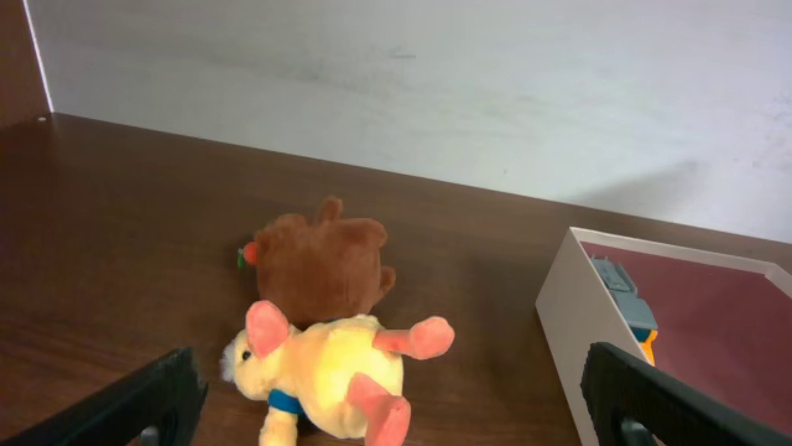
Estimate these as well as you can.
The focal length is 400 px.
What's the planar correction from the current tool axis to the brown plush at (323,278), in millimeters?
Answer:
The gripper should go 52 mm left and 90 mm down.
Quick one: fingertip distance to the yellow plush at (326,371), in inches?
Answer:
roughly 5.4 in
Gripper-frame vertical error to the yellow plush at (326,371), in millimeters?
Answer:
It's 97 mm down.
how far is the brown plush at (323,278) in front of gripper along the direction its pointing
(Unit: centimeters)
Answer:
17.1 cm or so.
